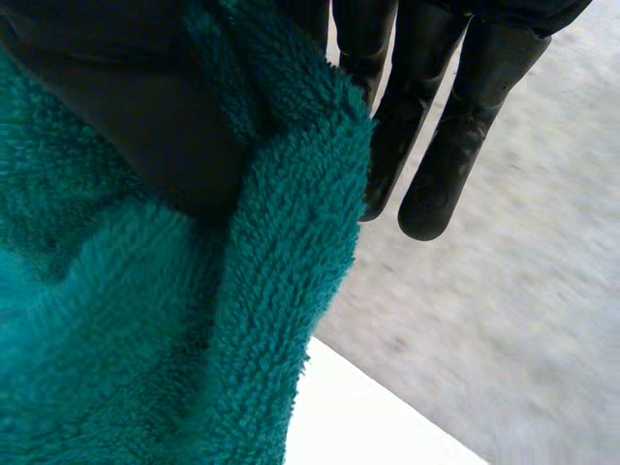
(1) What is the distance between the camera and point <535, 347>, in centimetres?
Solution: 53.0 centimetres
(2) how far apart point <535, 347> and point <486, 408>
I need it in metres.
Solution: 0.114 metres
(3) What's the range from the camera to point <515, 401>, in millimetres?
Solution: 539 millimetres
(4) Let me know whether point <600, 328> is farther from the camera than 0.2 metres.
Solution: yep
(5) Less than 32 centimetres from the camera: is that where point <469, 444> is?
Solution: nope
